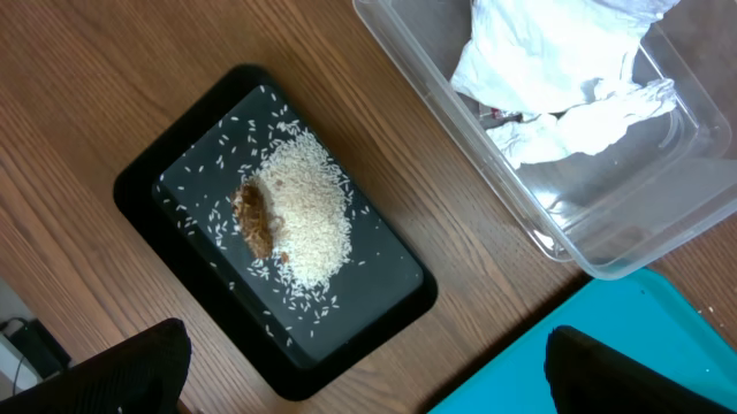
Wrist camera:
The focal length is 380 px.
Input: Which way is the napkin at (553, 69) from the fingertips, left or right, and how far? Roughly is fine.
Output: right: 15 cm
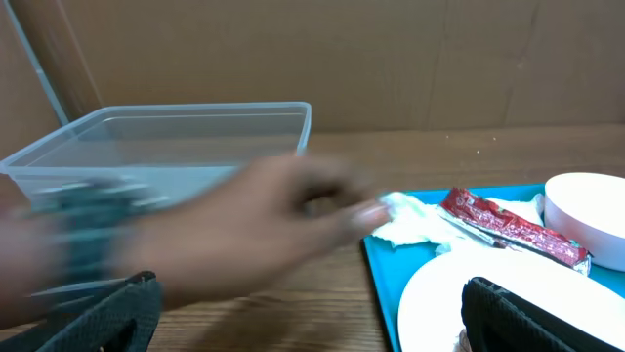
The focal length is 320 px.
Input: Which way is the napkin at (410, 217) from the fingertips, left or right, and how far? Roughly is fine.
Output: right: 11 cm
